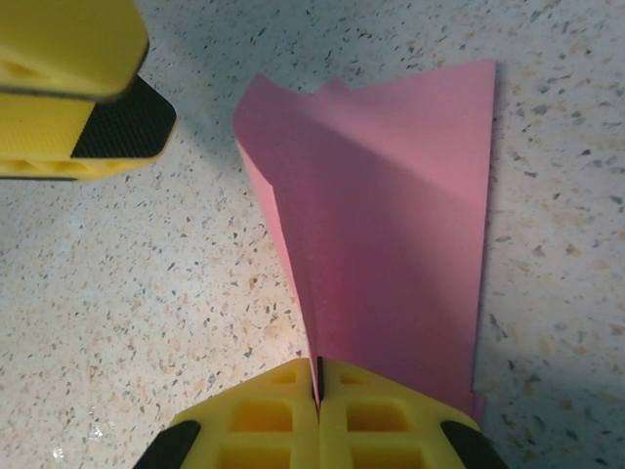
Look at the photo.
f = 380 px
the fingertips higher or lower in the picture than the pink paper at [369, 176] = lower
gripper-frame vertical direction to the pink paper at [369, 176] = up
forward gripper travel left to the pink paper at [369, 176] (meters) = 0.058
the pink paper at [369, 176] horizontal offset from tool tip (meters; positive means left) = -0.017
